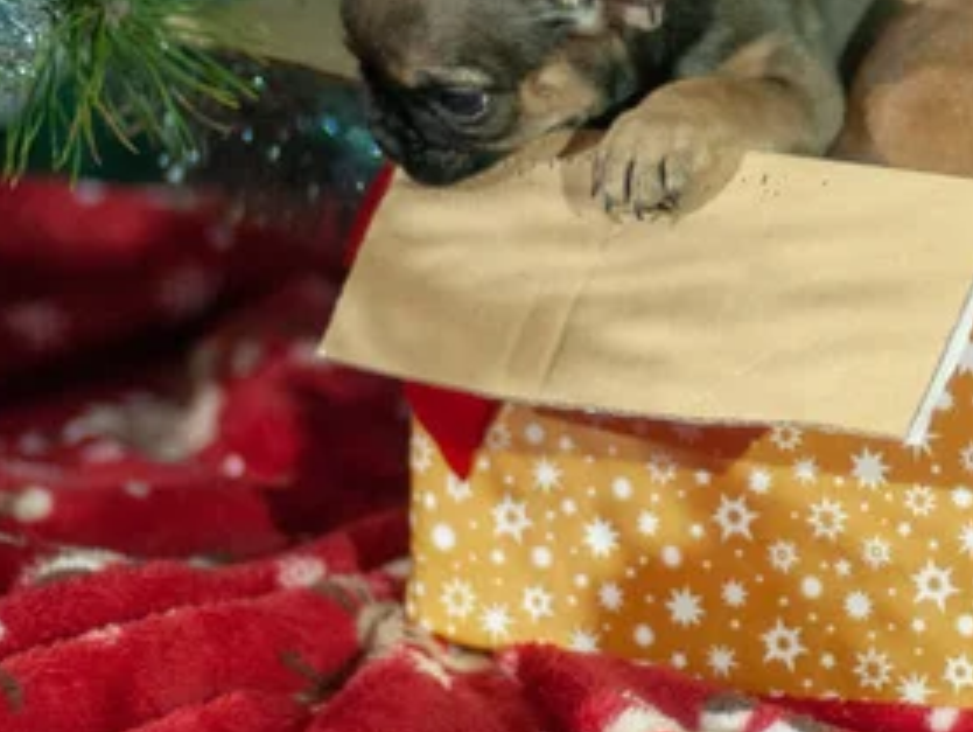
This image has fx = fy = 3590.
From where this photo was taken, how far away is the cardboard gift box near (876, 376)? about 1.18 metres
Checking: how far is the box flap near (677, 292) from the french bulldog puppy near (600, 26)? about 0.11 metres
What's the depth to the french bulldog puppy near (600, 26)? about 1.27 metres
Say the depth of the box flap near (677, 292). about 1.21 metres
